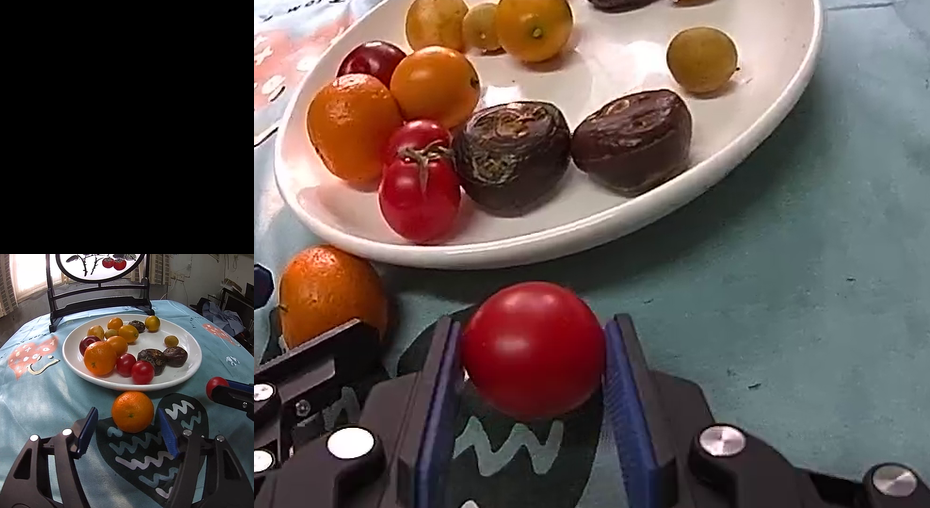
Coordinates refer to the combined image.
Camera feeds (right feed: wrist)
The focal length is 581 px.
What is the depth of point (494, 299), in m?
0.123
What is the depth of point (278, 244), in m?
0.249
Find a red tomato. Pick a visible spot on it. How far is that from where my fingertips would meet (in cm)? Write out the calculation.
Where the fingertips would meet: pixel (543, 346), depth ≈ 12.9 cm
Red tomato: pixel (534, 350), depth ≈ 11.4 cm
Ahead = object depth - fingertip depth = 11.4 - 12.9 = -1.5 cm
Right of the fingertips ≈ -0.2 cm
Down from the fingertips ≈ -0.4 cm
Total distance = sqrt(ahead^2 + right^2 + down^2) = sqrt((-1.5)^2 + (-0.2)^2 + (-0.4)^2) = 1.6 cm
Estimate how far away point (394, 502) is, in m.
0.069
